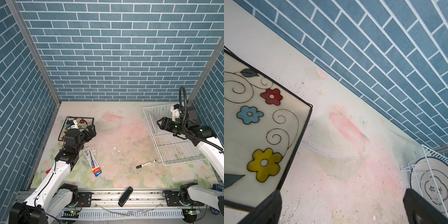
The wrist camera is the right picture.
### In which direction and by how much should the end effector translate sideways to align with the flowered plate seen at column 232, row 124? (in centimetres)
left: 17.2 cm

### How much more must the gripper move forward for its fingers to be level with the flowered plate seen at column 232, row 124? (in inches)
4.6 in

